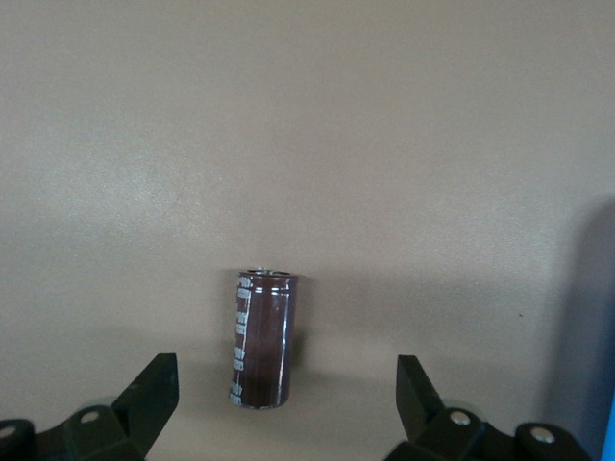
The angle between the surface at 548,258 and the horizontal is 0 deg.
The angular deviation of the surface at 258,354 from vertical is 86 deg.
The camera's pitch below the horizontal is 87 deg.
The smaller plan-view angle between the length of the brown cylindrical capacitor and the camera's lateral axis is 86 deg.
